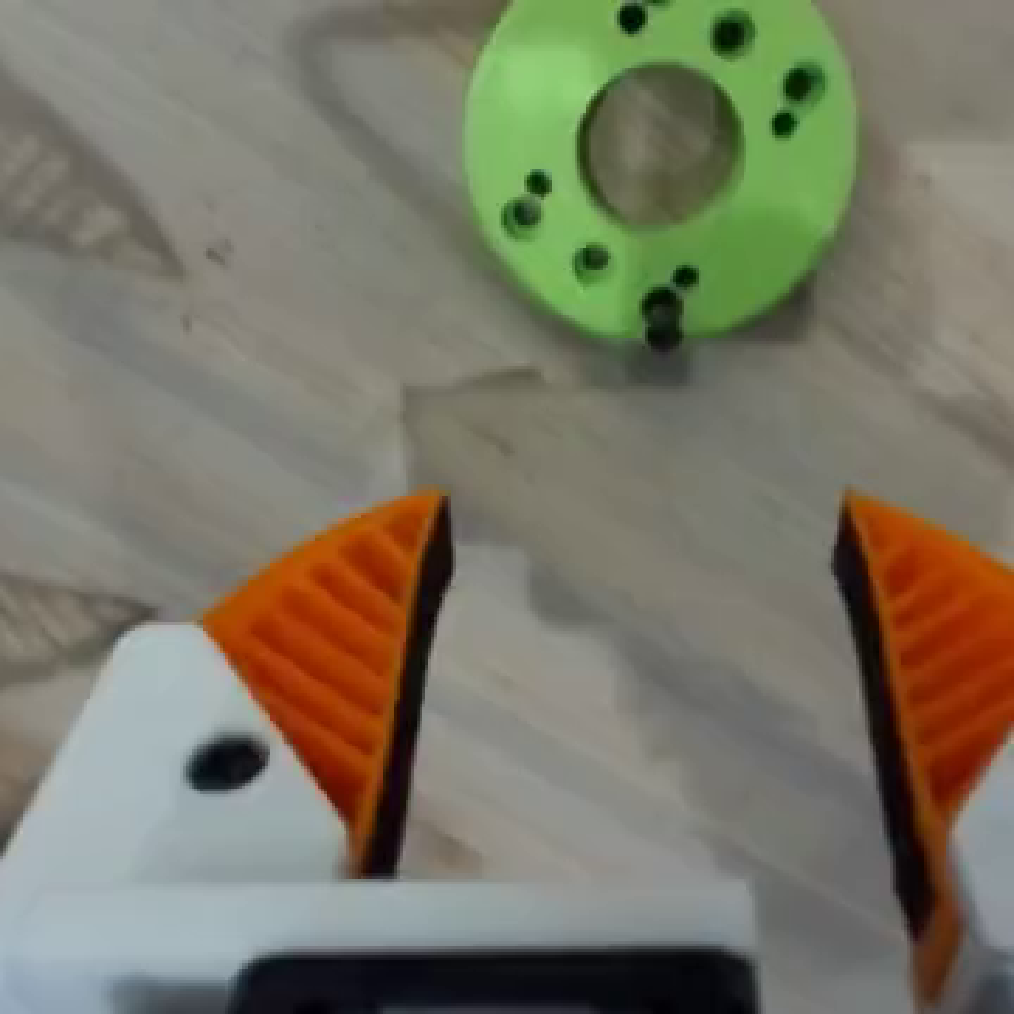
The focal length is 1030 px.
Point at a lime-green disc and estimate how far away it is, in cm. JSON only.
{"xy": [668, 283], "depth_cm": 24.1}
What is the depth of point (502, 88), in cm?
22.4
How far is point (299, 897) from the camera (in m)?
0.097
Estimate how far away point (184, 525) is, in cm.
28.9
